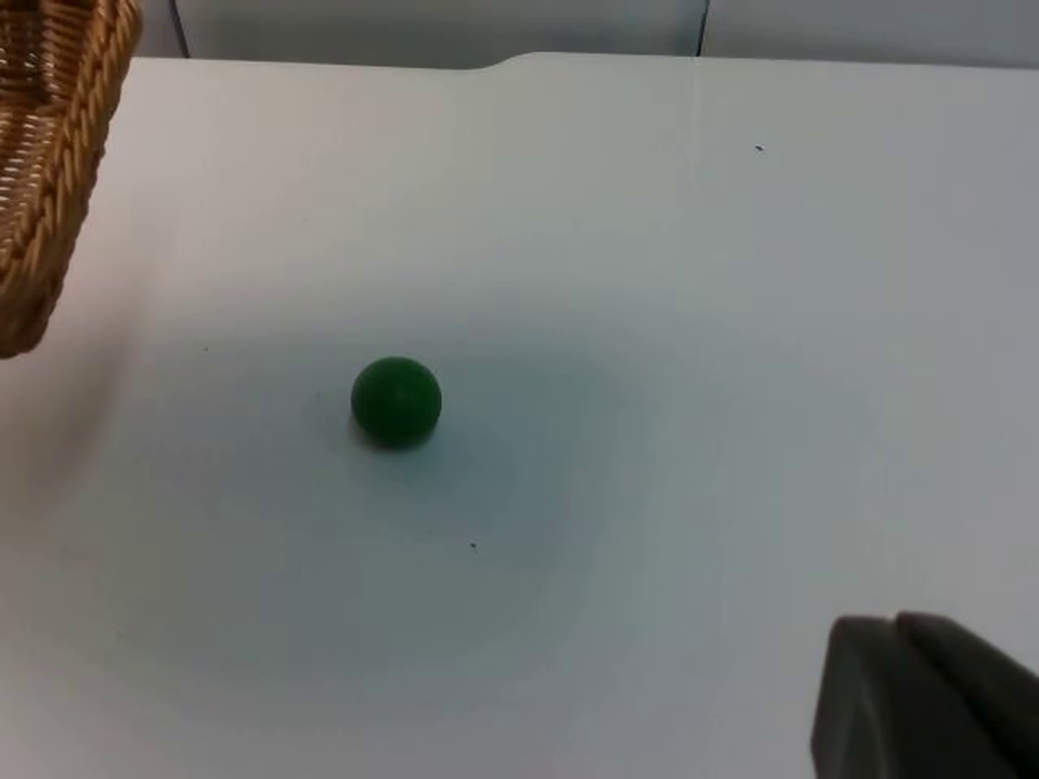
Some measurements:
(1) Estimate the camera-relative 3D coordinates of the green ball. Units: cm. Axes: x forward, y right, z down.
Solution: [46.9, -5.8, -0.9]
